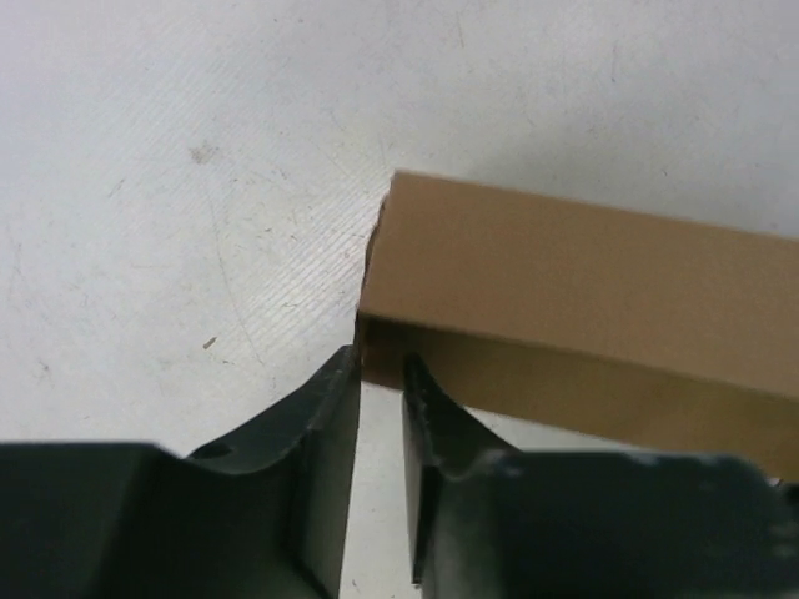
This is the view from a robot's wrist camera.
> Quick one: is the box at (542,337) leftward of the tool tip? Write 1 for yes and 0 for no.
0
